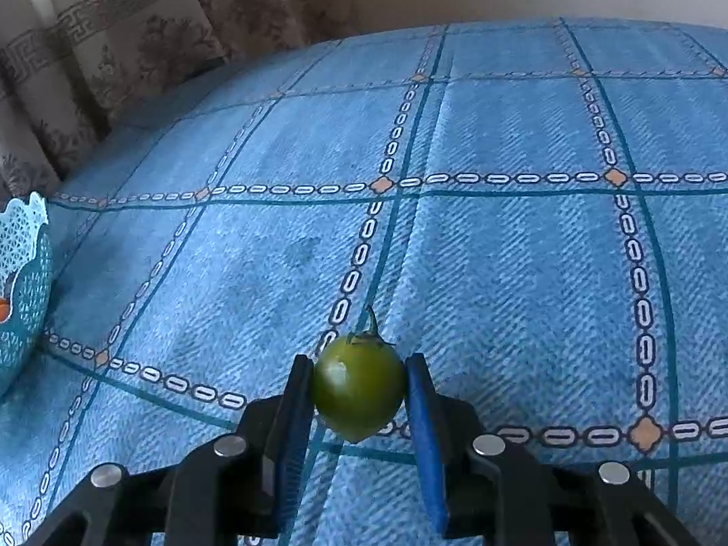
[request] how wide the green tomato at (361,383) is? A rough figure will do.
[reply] 3 cm
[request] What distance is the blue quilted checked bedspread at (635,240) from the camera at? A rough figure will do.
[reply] 15 cm
